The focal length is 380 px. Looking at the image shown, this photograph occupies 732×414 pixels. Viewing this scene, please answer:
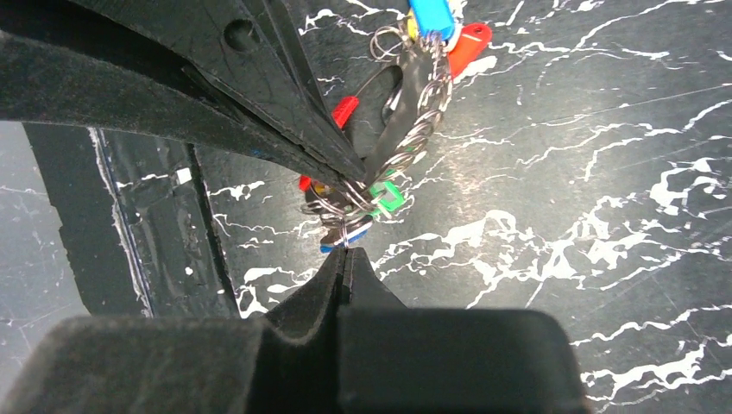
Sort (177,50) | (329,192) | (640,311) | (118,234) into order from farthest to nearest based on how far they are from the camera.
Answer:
1. (118,234)
2. (640,311)
3. (329,192)
4. (177,50)

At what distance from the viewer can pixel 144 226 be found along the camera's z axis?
11.37 inches

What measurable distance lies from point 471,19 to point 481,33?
1.5 centimetres

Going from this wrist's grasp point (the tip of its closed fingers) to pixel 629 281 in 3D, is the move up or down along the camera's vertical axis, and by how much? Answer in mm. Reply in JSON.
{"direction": "down", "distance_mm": 32}

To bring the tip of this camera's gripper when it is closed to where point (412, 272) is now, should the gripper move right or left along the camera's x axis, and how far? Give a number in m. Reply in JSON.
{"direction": "right", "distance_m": 0.041}

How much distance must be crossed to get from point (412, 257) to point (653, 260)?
167mm

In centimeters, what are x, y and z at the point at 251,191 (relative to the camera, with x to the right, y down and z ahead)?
(-8.5, -1.5, 27.5)

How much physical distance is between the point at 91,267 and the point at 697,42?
45.9 cm

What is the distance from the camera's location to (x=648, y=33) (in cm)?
23.7

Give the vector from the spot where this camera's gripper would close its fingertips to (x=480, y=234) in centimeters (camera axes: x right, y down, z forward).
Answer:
(8.8, -0.1, 11.6)

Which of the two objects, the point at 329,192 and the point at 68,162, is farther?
the point at 68,162

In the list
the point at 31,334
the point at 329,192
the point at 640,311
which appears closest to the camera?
the point at 329,192

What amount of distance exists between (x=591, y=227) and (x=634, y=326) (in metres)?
0.080

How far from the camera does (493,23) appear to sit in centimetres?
24.4

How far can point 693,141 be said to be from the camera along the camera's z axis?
0.244 meters

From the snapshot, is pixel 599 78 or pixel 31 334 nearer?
pixel 599 78

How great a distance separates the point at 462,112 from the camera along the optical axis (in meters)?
0.254

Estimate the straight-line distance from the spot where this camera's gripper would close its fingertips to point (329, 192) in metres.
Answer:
0.029

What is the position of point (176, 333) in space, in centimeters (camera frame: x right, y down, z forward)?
(-1.7, 1.1, 3.2)

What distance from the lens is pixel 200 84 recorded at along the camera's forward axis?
0.103 metres

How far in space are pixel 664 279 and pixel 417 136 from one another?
22.1 cm

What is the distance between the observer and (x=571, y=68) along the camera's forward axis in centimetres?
24.4

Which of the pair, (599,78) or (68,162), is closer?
(599,78)

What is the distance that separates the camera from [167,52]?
0.098 metres

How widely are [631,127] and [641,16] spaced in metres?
0.069

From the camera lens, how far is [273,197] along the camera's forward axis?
0.901 feet

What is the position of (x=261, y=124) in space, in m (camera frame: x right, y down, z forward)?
(-0.033, -0.027, 0.118)
